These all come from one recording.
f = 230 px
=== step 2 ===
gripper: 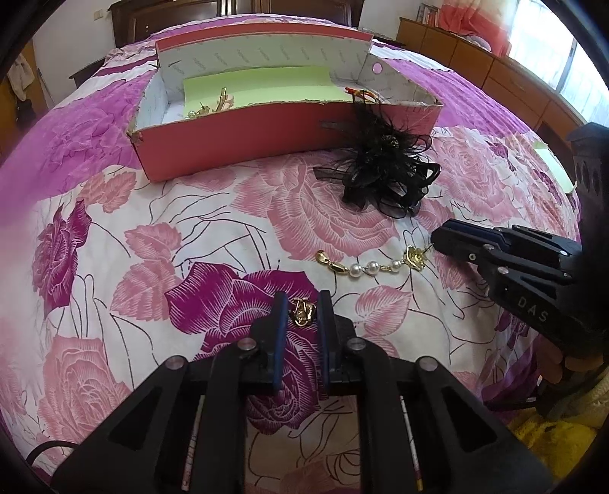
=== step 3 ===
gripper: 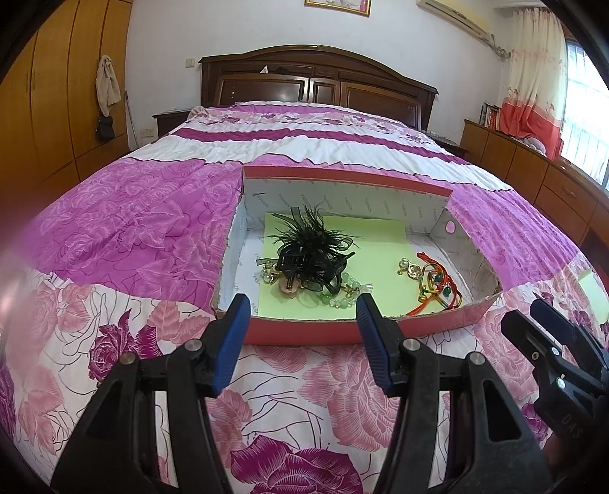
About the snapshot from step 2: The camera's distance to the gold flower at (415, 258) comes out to 13 centimeters.
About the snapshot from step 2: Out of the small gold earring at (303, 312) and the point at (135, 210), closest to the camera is the small gold earring at (303, 312).
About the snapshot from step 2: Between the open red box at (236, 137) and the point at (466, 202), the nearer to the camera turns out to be the open red box at (236, 137).
